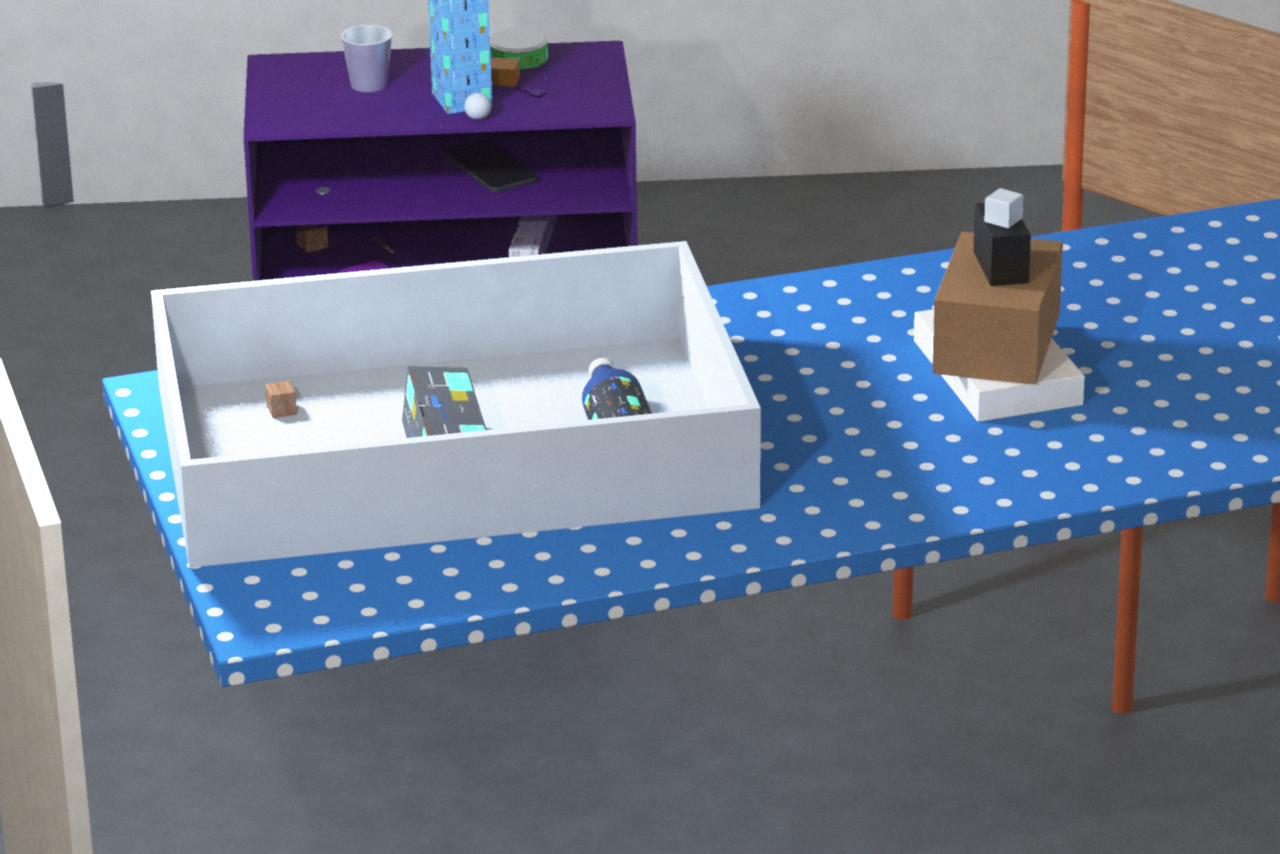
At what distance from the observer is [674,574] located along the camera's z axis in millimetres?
3997

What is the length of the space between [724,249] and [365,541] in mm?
2634

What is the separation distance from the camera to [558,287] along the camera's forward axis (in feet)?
14.390

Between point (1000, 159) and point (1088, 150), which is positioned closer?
point (1088, 150)

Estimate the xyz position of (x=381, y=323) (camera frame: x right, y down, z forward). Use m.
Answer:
(-0.289, -0.116, 4.367)

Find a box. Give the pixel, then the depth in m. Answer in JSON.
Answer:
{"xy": [996, 316], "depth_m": 4.237}

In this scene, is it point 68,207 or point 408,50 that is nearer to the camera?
point 408,50

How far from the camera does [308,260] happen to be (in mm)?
5687

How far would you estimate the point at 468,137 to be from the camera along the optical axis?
5.739 meters

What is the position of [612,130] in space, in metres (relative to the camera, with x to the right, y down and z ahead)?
(-0.040, -0.436, 5.755)

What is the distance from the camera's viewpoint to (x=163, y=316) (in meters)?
4.254

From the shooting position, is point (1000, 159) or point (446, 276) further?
point (1000, 159)

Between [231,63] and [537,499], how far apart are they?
109.72 inches

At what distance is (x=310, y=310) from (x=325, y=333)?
34 mm

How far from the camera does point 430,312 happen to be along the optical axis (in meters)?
4.372

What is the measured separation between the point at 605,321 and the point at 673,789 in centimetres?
98.6

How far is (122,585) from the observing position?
18.609ft

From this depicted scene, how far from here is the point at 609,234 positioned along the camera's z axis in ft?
18.866
